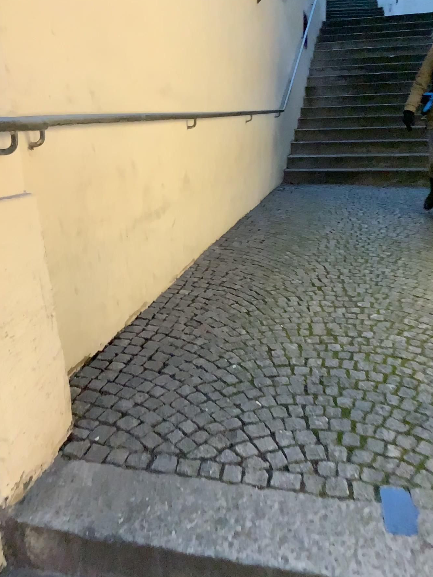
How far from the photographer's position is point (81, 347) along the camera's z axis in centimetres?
193

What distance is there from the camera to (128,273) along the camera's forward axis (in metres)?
2.29

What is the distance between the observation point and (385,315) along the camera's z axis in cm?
240

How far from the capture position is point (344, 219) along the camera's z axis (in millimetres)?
4356

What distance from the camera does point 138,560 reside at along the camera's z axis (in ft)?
3.99

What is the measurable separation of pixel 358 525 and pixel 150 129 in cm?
194

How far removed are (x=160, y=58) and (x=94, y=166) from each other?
0.89m

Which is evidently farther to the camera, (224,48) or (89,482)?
(224,48)

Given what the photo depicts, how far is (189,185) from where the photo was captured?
10.3 ft

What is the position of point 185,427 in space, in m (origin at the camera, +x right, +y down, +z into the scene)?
(-0.10, 0.42, 1.59)

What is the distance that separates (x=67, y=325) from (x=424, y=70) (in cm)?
366

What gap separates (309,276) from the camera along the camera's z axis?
2.96 metres

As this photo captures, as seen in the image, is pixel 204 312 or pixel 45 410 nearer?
pixel 45 410

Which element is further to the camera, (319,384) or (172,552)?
(319,384)

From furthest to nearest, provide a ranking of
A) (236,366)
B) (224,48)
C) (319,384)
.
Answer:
(224,48) > (236,366) > (319,384)

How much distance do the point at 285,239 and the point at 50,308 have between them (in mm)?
2509

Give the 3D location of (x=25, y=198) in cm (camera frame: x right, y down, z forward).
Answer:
(-49, -23, 134)

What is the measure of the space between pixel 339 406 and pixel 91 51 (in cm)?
152

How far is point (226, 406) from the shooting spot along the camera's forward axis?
5.58ft

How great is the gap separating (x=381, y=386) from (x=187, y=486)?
2.65 ft

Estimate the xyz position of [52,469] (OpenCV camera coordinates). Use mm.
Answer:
(-442, 490, 1417)

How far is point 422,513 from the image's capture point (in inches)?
48.5

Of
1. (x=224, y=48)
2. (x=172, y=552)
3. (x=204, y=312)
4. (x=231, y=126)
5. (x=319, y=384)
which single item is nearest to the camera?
(x=172, y=552)
